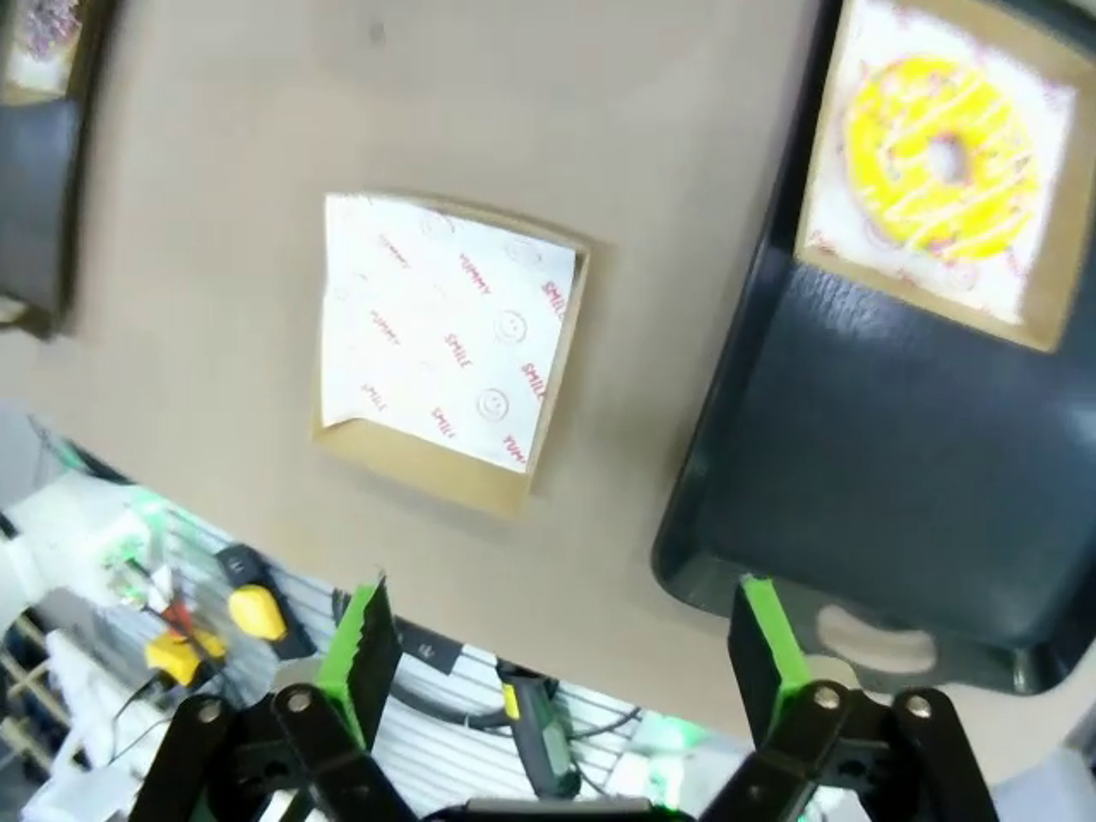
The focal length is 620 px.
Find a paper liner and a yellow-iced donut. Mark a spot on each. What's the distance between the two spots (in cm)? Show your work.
Paper liner: pixel (451, 353), depth ≈ 33.0 cm
Yellow-iced donut: pixel (942, 156), depth ≈ 20.4 cm
Offset across the image ≈ 22.7 cm
Depth offset = 33.0 − 20.4 = 12.6 cm
Total distance = √(offset across the image² + depth offset²) = √(22.7² + 12.6²) = 26.0 cm
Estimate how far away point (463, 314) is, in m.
0.321
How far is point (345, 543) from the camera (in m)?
0.393
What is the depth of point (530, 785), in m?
0.627
